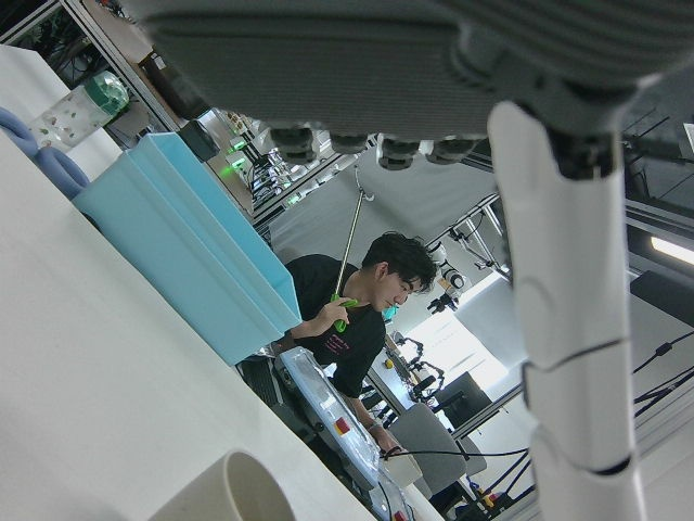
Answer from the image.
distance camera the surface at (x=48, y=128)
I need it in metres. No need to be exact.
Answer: 0.78 m.
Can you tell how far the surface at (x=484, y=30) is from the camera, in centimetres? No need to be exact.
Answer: 9 cm.
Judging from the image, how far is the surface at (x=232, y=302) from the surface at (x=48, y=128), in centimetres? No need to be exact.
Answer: 42 cm.
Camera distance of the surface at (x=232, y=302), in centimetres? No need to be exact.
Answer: 68 cm.
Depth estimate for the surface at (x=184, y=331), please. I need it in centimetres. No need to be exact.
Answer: 65 cm.
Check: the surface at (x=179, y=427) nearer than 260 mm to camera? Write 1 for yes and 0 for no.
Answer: 0
